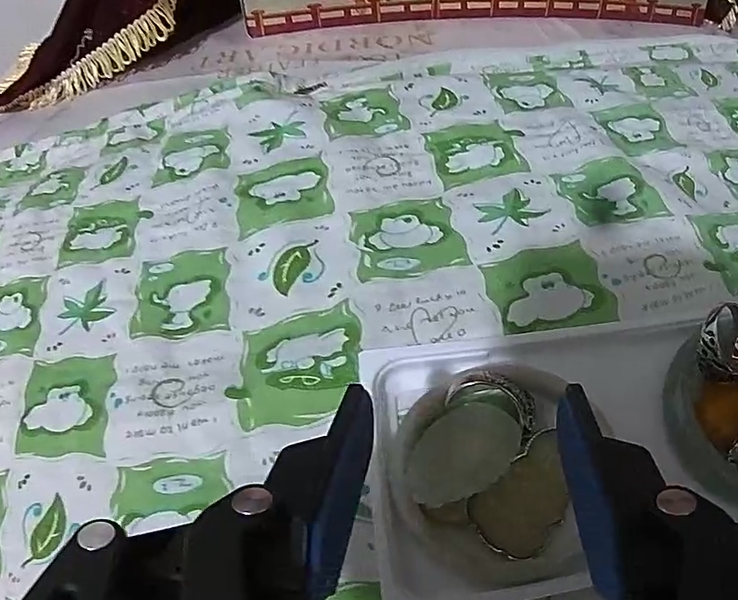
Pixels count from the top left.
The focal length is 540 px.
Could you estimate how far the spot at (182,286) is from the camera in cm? 21.2 centimeters.
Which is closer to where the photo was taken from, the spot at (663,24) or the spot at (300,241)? The spot at (300,241).
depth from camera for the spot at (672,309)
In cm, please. 17.7 centimeters.
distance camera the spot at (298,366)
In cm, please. 18.3 centimeters.
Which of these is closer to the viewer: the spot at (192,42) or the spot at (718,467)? The spot at (718,467).
